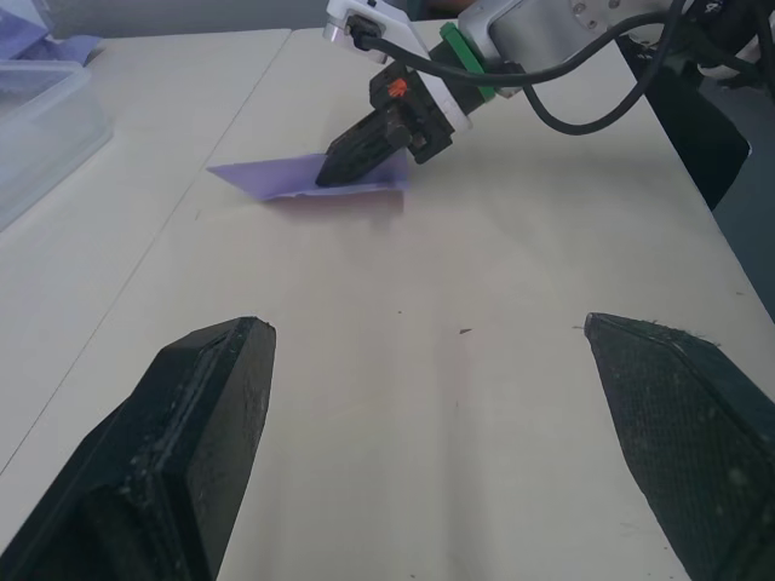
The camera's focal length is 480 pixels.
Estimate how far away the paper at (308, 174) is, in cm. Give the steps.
Real span ~ 2.9 cm
Endpoints: (307, 154), (310, 196)
Span in the image = sqrt((310 - 307)**2 + (196 - 154)**2) = 42 px
Depth = focal length * real span / span in the image = 480 * 2.9 / 42 = 33.1 cm
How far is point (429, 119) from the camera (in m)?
0.303
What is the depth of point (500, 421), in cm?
23.3
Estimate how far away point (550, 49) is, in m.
0.272
